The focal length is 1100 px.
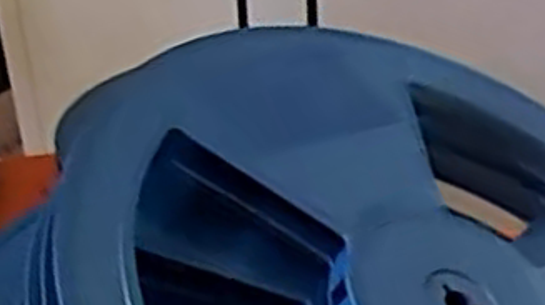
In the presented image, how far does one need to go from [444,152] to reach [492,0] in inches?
25.27

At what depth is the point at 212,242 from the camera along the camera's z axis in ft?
1.50

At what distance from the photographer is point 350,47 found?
54.1 centimetres

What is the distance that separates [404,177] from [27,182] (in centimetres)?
70.9

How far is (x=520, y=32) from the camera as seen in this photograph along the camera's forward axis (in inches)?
46.34

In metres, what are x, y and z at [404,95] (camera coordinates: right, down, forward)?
(0.064, -0.028, 0.545)

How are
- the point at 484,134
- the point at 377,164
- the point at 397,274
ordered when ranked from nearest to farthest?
the point at 397,274
the point at 377,164
the point at 484,134

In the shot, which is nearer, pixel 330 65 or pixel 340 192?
pixel 340 192

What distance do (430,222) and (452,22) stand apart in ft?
2.39

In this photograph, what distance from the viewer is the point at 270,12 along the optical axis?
124.9 cm

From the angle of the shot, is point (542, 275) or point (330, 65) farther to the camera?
point (330, 65)

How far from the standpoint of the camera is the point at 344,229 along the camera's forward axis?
45.0cm

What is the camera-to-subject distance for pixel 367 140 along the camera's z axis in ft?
1.64

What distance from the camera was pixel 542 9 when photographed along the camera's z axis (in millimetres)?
1172

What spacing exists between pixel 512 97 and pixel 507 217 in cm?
6.0

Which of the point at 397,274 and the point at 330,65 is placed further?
the point at 330,65

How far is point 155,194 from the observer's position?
457mm

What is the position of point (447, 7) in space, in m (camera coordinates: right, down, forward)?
(0.181, -0.151, 1.161)

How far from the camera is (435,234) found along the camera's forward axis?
46.7cm

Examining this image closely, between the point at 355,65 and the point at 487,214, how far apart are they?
99 mm

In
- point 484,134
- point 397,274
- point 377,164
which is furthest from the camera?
point 484,134

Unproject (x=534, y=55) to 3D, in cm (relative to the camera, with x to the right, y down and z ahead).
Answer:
(27.5, -10.2, 118.7)

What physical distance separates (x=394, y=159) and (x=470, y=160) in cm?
7.6
